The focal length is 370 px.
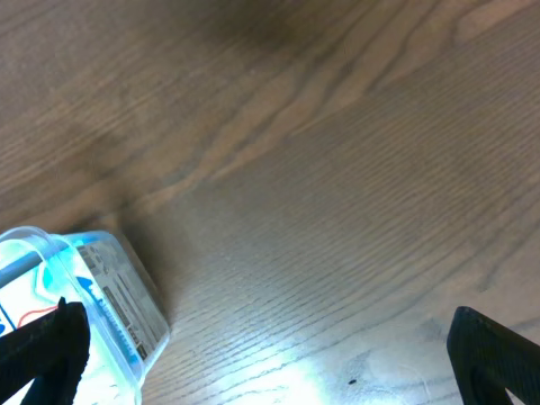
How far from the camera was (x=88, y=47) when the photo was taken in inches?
11.82

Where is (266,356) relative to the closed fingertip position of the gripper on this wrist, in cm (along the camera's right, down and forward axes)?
(-0.2, 9.2, 20.4)

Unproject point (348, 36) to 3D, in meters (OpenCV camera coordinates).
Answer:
(0.062, -0.131, 0.287)

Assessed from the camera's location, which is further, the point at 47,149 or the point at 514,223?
the point at 47,149

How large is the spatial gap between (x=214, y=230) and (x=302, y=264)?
77 millimetres

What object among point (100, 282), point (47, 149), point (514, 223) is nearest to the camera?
point (100, 282)

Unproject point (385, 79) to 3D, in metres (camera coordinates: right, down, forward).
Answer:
(0.091, -0.097, 0.286)

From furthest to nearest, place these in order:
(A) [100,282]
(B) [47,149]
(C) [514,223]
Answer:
(B) [47,149]
(C) [514,223]
(A) [100,282]

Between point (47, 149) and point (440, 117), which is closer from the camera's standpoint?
point (440, 117)

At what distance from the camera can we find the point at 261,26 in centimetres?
29.1

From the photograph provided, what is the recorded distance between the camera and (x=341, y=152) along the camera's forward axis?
0.952 feet

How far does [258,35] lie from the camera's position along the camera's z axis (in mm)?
291

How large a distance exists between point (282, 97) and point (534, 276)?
0.796 ft

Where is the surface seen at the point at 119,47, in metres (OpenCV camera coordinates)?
(-0.124, -0.128, 0.299)

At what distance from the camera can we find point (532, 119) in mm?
280

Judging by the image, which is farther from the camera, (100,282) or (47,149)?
(47,149)

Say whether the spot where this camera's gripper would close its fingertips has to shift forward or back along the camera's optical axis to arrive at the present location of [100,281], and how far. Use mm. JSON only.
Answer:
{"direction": "forward", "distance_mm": 151}

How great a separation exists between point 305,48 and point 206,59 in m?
0.080

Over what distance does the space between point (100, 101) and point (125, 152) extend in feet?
0.155

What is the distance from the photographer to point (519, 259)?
0.284m

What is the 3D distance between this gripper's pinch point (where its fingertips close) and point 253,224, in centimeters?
20.3

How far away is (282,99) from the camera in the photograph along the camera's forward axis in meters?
0.292

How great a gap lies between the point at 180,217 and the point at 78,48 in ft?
0.542

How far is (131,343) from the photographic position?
23.8 centimetres

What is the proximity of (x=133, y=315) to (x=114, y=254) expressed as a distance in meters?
0.052

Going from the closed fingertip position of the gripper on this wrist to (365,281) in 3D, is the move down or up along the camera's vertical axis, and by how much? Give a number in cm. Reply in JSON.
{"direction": "down", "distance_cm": 2.9}

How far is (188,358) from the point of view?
0.304 metres
